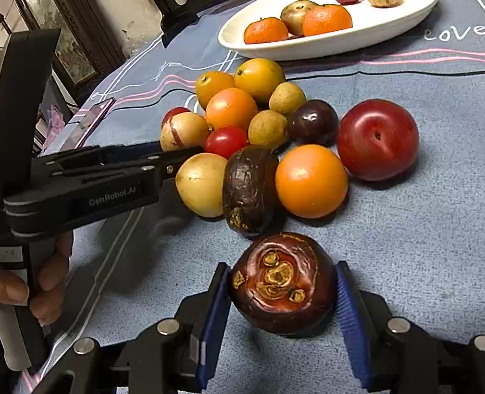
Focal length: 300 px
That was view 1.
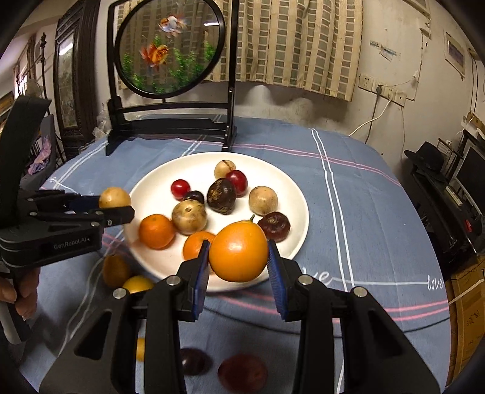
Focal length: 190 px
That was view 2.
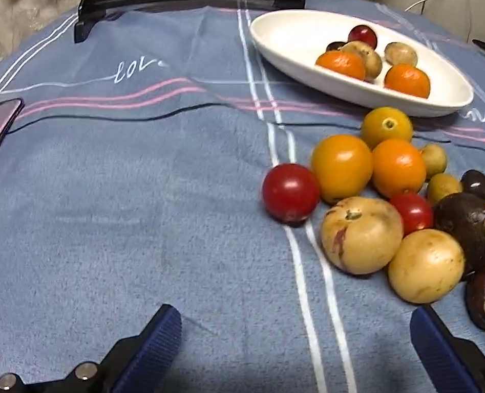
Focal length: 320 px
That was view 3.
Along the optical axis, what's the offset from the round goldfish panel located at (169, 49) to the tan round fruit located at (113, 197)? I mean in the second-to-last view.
-14.5 centimeters
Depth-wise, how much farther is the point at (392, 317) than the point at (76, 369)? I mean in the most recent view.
5.9 centimeters
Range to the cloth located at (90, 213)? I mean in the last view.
16.5 centimeters
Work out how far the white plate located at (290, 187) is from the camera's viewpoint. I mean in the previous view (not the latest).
27.9 centimeters
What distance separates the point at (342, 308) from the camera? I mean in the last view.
13.4 centimeters
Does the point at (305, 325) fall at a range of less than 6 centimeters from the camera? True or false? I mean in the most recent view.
false
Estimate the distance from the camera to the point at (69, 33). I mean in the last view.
38.1 centimeters
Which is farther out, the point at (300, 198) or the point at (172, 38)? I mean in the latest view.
the point at (172, 38)
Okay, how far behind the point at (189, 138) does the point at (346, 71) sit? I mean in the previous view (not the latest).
14.9 centimeters
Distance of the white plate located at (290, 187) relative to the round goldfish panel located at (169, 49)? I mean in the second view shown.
40.1 centimeters
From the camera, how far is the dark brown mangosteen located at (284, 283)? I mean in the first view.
10.5 centimeters
